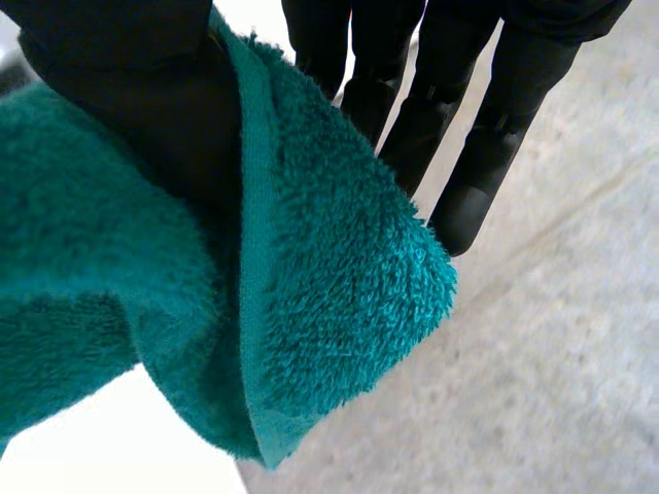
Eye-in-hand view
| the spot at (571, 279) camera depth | 0.678 meters |
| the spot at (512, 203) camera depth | 0.764 meters |
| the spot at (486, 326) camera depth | 0.687 meters |
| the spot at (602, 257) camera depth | 0.678 meters |
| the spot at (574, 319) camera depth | 0.652 meters |
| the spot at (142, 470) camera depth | 0.495 meters |
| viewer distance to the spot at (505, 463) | 0.598 meters |
